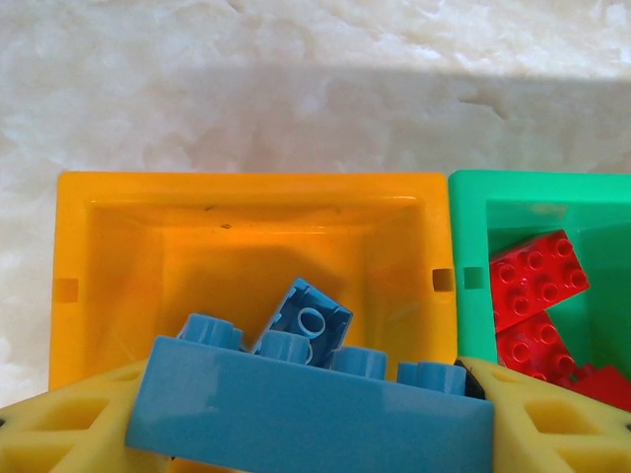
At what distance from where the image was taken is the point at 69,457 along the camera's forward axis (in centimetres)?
5.5

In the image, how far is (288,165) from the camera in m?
0.199

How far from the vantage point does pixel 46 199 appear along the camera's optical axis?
0.610 feet

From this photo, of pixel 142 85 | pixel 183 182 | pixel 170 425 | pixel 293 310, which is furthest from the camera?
pixel 142 85

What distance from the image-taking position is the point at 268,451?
0.071 metres

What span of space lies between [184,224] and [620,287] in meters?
0.207

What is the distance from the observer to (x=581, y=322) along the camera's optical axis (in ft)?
0.668

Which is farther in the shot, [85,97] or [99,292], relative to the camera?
[85,97]

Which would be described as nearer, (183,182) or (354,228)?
(183,182)

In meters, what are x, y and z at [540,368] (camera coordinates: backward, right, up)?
(-0.179, 0.108, -0.060)

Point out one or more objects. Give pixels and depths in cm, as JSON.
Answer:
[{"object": "long blue lego", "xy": [305, 409], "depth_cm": 7.3}]

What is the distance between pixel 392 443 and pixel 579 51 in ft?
0.838

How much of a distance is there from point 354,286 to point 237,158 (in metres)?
0.088

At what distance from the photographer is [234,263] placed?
19.1 cm

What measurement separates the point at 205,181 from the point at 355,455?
84mm

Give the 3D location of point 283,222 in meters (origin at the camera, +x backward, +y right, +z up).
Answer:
(-0.166, -0.011, 0.008)

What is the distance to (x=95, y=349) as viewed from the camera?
0.118 metres

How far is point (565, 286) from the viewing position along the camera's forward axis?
0.184 metres
